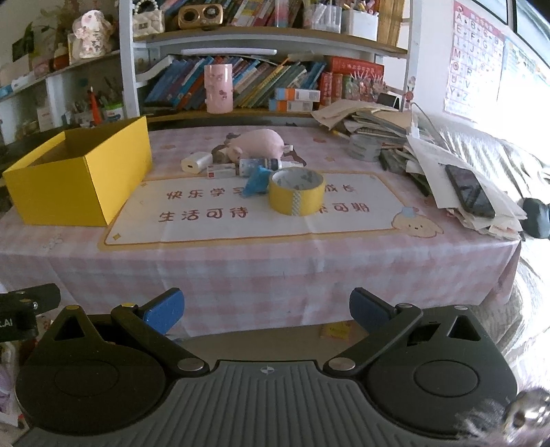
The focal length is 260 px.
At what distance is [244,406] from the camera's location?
42 millimetres

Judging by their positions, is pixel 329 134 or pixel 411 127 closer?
pixel 411 127

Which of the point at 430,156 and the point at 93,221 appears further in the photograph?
the point at 430,156

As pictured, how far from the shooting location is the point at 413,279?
359 mm

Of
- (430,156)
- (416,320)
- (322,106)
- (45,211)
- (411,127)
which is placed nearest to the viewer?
(416,320)

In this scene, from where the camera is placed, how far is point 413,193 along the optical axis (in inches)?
18.10

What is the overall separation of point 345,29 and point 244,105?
1.433 ft

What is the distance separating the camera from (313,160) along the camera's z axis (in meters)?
0.559

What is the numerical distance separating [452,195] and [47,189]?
703 millimetres

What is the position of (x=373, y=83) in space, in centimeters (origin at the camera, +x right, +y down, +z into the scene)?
(37.8, -51.5, 74.5)

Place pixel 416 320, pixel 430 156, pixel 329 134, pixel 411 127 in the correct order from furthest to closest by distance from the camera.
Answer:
pixel 329 134 > pixel 411 127 > pixel 430 156 > pixel 416 320

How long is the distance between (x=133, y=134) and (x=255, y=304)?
36.5 cm

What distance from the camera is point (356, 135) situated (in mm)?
604

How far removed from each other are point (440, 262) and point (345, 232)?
6.95 inches

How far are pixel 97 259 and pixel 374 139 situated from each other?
650mm

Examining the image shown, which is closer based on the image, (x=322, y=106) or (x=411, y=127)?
(x=411, y=127)

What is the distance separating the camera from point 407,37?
646mm

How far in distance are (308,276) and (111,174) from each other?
1.098ft

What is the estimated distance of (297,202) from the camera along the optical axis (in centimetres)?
36.5

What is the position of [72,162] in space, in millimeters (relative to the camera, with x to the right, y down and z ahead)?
(-267, -92, 271)

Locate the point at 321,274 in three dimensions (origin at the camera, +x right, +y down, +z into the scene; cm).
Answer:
(7.4, 6.1, 33.4)

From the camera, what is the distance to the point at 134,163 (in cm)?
42.3

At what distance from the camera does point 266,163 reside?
1.506ft
